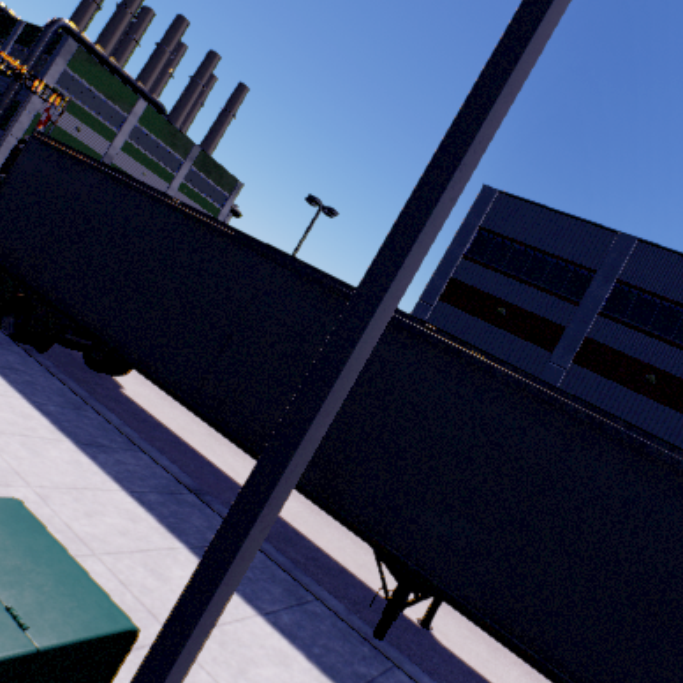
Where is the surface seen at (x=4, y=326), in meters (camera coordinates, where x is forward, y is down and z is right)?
(11.72, -0.28, -6.42)

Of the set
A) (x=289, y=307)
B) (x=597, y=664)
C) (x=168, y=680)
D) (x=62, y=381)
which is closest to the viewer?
(x=168, y=680)

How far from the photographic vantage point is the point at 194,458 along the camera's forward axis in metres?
11.1

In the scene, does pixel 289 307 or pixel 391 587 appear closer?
pixel 289 307

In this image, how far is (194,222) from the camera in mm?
10097

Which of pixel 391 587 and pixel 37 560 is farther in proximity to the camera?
pixel 391 587

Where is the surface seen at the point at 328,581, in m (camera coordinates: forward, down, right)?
(8.63, 3.67, -0.16)

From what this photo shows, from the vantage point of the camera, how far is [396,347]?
25.1 feet

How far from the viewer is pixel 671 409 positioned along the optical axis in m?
24.0

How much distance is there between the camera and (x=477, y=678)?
313 inches

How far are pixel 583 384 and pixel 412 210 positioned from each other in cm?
2590

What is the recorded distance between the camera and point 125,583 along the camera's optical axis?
5557 millimetres

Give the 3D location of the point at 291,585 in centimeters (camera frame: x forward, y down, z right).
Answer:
(723, 310, -60)

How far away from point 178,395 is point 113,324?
213cm

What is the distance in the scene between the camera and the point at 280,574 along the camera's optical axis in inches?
290

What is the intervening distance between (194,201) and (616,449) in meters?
69.0

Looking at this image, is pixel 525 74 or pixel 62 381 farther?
pixel 62 381

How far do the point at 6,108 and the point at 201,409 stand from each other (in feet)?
181

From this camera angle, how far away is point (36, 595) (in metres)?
3.14

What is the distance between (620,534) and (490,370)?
2.37 m

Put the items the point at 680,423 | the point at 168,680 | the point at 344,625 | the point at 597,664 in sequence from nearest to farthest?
1. the point at 168,680
2. the point at 597,664
3. the point at 344,625
4. the point at 680,423

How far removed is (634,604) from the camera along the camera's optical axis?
18.3 ft

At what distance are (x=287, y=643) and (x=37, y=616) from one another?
352 cm
